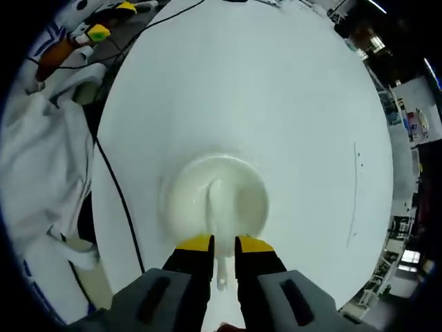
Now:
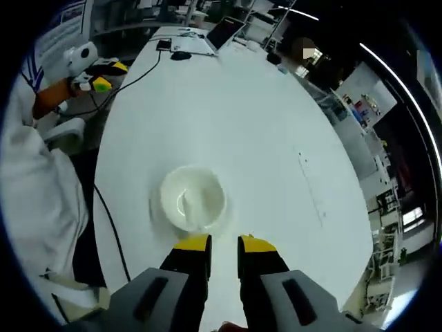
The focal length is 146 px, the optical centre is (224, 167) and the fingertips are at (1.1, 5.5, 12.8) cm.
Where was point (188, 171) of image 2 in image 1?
[224, 163]
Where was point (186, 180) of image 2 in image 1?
[218, 173]
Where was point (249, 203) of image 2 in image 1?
[290, 207]
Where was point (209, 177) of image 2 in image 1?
[250, 175]
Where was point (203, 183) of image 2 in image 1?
[241, 182]
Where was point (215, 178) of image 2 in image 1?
[258, 177]
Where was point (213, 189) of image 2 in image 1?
[254, 193]
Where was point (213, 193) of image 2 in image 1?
[252, 198]
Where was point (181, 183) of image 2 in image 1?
[210, 174]
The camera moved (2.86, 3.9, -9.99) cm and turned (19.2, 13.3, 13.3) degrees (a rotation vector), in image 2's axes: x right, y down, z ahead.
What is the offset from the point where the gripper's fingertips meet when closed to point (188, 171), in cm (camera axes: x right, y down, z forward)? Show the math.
Same point in image 1: (224, 163)
Lens distortion: small
With the camera's turn undone = (224, 163) rotated by (-19.2, -13.3, -13.3) degrees = (194, 218)
Parallax in y = 218 - 171 = 47 px
Pixels from centre = 218 - 167 = 51 px
Depth = (focal length × move down - pixels from centre × move ahead) / parallax = (146 × 3.9 - 51 × (-9.99)) / 47 = (569.4 - (-509.49)) / 47 = 1078.89 / 47 = 23.0 cm
Right of the camera = (x - centre x) × depth / focal length = (188 - 224) × 23.0 / 146 = -5.7 cm
Down from the camera = (y - centre y) × depth / focal length = (171 - 167) × 23.0 / 146 = 0.6 cm
From the fingertips = (right, down, depth) - fingertips = (-5.7, 0.6, 23.0) - (1.1, 5.5, 12.8) = (-6.8, -4.9, 10.2) cm
Between the fingers? no
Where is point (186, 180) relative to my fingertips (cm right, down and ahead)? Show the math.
Same point in image 1: (218, 173)
Lens distortion: small
With the camera's turn undone = (218, 173) rotated by (-19.2, -13.3, -13.3) degrees = (189, 231)
Parallax in y = 231 - 180 = 51 px
Pixels from centre = 231 - 167 = 64 px
Depth = (focal length × move down - pixels from centre × move ahead) / parallax = (146 × 3.9 - 64 × (-9.99)) / 51 = (569.4 - (-639.36)) / 51 = 1208.76 / 51 = 23.7 cm
Right of the camera ≈ -6.2 cm
Down from the camera ≈ 2.3 cm
From the fingertips = (right, down, depth) - fingertips = (-6.2, 2.3, 23.7) - (1.1, 5.5, 12.8) = (-7.3, -3.2, 10.9) cm
Between the fingers? no
